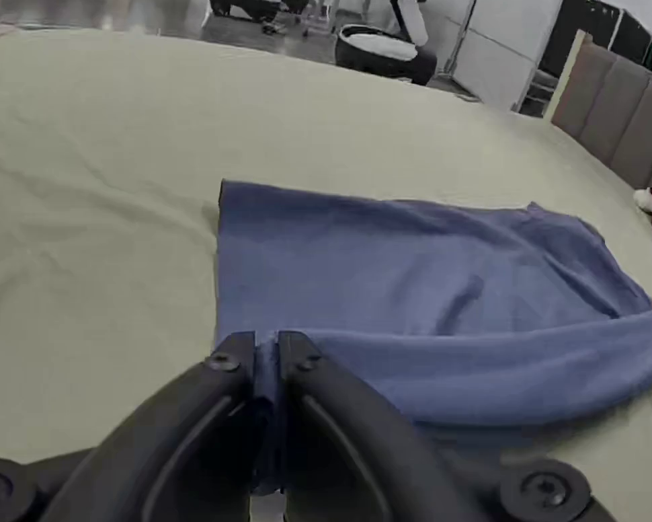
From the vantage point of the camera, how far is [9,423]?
16.7 centimetres

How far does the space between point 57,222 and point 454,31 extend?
12.380ft

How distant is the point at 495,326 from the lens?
366 mm

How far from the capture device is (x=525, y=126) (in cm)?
106.9

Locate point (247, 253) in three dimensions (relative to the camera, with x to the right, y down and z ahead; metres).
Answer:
(-0.070, -0.006, 0.340)

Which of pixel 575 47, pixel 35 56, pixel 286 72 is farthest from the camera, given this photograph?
pixel 575 47

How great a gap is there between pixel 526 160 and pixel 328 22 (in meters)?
3.94

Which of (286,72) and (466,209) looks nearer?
(466,209)

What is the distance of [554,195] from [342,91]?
0.51 m

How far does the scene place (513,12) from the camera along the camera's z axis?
7.846 feet

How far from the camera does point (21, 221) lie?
0.27 m

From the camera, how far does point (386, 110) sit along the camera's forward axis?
761mm

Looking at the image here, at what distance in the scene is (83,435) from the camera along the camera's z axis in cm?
18.6

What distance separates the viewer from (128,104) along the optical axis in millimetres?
474

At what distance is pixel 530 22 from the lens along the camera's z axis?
88.98 inches

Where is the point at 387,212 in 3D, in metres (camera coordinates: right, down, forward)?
(0.070, -0.052, 0.428)

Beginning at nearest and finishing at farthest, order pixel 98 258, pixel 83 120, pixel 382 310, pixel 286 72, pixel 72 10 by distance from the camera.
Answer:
pixel 98 258, pixel 382 310, pixel 83 120, pixel 286 72, pixel 72 10

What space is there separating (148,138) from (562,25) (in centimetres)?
487.9

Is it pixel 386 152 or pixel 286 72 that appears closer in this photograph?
pixel 386 152

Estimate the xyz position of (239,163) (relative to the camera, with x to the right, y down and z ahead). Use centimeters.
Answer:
(-10.5, -11.7, 44.6)

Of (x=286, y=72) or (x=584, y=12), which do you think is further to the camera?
(x=584, y=12)

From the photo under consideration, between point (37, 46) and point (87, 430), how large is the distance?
2.570ft

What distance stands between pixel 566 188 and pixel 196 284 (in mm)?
802
